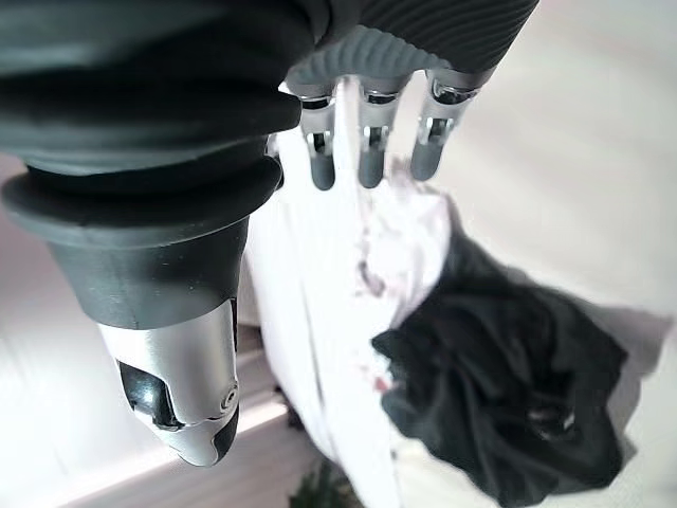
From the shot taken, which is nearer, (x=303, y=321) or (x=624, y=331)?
(x=624, y=331)

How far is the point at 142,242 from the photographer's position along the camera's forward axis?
5.3 cm

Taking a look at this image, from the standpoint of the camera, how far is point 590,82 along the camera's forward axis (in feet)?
0.894

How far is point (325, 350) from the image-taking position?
2.825 feet

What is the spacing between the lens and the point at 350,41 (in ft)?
0.276

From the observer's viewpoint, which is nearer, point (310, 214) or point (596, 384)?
point (596, 384)

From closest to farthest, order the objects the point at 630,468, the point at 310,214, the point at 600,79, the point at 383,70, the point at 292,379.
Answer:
the point at 383,70 → the point at 600,79 → the point at 630,468 → the point at 310,214 → the point at 292,379

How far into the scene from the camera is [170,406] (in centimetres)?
7.7

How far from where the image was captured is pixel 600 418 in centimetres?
32.4

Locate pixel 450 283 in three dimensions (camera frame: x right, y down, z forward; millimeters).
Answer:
(155, 16, 422)

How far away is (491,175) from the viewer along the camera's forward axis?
14.05 inches

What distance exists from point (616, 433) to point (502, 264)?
7.94 inches

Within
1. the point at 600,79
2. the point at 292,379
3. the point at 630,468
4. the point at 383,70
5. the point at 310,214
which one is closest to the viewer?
the point at 383,70

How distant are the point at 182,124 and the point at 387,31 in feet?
0.196

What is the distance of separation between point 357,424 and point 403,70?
0.818 meters

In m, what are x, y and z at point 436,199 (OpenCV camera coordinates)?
(0.138, -0.089, 0.422)

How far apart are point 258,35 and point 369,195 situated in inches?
18.49

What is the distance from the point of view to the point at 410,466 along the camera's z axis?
2.059 ft

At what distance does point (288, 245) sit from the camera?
919mm

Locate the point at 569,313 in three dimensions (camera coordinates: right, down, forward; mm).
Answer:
(233, 42, 324)

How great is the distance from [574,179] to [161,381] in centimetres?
35.9

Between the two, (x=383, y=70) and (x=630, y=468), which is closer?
(x=383, y=70)

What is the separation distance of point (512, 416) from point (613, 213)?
0.701ft
